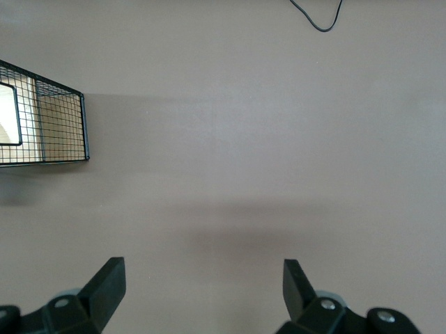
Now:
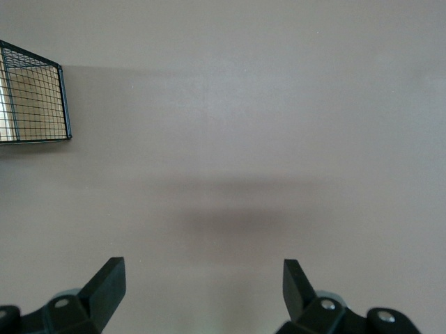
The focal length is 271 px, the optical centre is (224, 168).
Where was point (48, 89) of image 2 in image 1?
[71, 115]
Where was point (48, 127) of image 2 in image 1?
[69, 149]
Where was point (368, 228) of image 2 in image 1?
[373, 248]
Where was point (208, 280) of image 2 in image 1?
[215, 298]
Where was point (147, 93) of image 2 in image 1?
[160, 118]
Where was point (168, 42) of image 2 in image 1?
[180, 73]
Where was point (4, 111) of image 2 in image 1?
[34, 135]
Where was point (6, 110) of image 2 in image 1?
[35, 134]
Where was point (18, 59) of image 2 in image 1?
[47, 89]
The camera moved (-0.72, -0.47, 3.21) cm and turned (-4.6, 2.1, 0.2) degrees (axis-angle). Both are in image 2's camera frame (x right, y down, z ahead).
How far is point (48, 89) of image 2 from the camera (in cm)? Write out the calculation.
Same point in image 1: (71, 115)
Lens distortion: small
Corrected for the turn = (71, 115) rotated by (4.6, -2.1, -0.2) degrees = (54, 91)
Disparity in x = 54 - 48 = 6 px, too small to triangulate
Estimated depth ~ 55.5 cm
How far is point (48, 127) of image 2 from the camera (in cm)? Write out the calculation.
Same point in image 1: (69, 149)
Lens distortion: small
Corrected for the turn = (69, 149) rotated by (4.6, -2.1, -0.2) degrees = (54, 127)
Disparity in x = 54 - 48 = 6 px, too small to triangulate
Estimated depth ~ 56.4 cm
